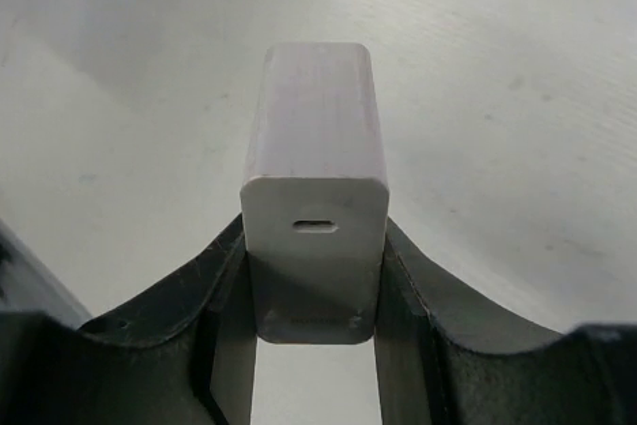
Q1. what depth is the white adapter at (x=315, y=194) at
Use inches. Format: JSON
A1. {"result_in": 4.0}

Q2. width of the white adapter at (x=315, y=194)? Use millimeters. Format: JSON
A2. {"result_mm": 28}

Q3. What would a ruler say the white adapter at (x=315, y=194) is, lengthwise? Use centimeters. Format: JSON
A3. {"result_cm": 7.3}

